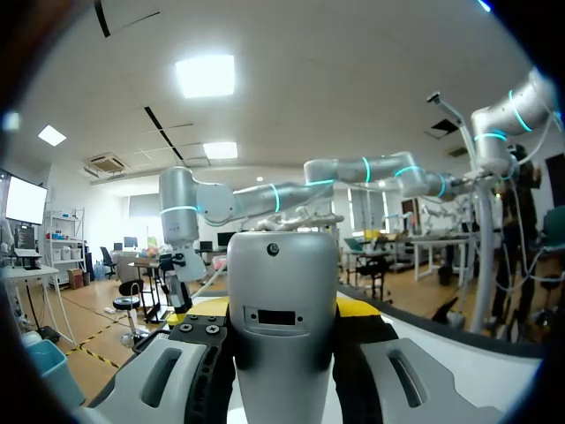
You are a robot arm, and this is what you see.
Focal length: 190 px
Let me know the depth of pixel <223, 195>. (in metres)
Roughly 0.512 metres from the viewpoint.
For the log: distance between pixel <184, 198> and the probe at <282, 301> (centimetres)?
The distance is about 42.1 centimetres.
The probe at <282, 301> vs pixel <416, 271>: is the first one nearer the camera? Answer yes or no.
yes
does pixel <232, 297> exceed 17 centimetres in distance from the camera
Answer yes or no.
no
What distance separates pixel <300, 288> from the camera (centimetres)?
I'd estimate 7.0 centimetres.
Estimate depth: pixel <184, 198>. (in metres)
Somewhere near 0.401 metres.
